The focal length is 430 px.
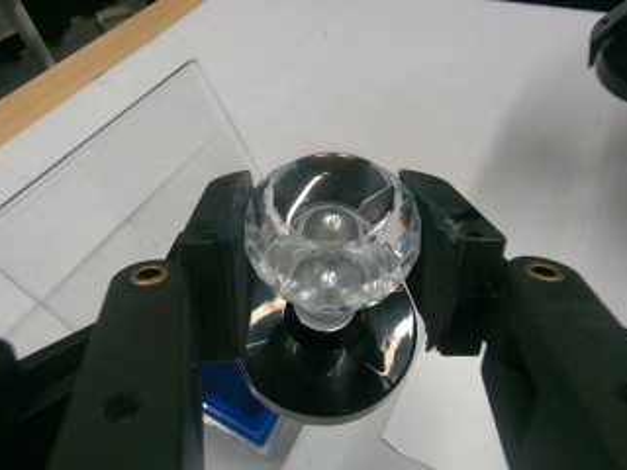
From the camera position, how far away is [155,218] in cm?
27.7

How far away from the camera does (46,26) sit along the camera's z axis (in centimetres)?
172.3

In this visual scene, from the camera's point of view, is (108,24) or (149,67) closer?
(149,67)

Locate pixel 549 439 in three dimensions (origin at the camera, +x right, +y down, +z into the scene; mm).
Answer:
(33, 29, 60)

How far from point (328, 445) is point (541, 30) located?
417mm

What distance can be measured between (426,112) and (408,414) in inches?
9.09

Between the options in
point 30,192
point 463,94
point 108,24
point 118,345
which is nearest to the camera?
point 118,345

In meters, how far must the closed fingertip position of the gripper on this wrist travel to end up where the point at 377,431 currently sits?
0.127

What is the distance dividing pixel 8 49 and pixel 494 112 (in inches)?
71.85

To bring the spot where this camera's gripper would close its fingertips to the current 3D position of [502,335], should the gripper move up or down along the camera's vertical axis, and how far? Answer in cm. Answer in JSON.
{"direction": "down", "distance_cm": 2.3}

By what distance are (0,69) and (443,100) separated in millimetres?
1843

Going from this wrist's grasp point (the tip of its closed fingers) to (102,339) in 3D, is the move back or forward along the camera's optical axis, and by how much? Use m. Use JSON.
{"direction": "back", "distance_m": 0.046}

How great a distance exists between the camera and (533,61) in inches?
14.66

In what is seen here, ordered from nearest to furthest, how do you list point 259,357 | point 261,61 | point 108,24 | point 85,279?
point 259,357 < point 85,279 < point 261,61 < point 108,24

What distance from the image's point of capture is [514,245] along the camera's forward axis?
0.252 meters

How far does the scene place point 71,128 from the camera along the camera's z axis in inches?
13.48

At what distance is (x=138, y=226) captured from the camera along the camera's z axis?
27.4 cm

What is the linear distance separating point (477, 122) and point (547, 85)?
0.081 m

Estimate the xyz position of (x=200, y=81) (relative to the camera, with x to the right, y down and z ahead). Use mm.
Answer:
(-61, -84, 229)

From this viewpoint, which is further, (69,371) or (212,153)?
(212,153)

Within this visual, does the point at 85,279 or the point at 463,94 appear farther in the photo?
the point at 463,94

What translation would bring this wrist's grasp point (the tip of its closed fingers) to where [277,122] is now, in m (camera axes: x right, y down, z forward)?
(-0.031, -0.084, 0.228)

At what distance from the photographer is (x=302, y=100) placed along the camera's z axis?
0.353m

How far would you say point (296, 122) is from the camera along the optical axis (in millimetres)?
334

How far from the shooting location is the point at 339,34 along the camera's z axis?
1.374 feet

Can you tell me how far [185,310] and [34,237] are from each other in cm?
14.5

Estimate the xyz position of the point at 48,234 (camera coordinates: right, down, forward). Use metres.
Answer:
(-0.115, 0.000, 0.180)
